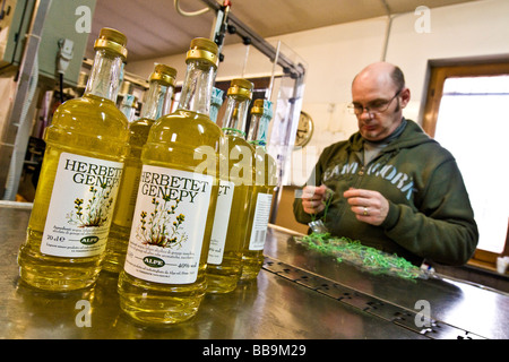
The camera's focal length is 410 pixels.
How much does the glass bottle at (175, 204) measure along its longest side? Round it. Answer: 0.28m.
Any idea how wide the glass bottle at (175, 204) is? Round it. Answer: 0.08m.
What's the physical length of the man's eyeglasses? Round it. Answer: 0.17m.
Can you tell me which is farther away, the metal conveyor chain or the gold bottle cap at (112, 41)? Answer: The metal conveyor chain.
